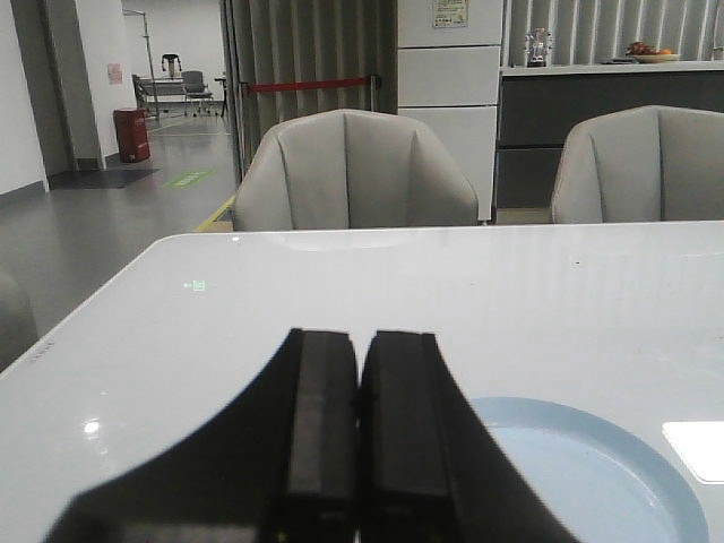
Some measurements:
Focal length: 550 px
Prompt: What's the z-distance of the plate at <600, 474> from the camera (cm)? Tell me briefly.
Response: It's 36.8 cm away.

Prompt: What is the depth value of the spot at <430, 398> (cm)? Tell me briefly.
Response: 9.1 cm.

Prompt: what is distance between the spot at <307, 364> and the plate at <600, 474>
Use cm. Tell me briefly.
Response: roughly 34.1 cm

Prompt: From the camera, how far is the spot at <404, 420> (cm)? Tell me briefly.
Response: 8.5 cm from the camera.

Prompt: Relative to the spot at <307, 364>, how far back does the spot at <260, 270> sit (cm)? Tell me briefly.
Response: The spot at <260, 270> is 66.6 cm farther back.

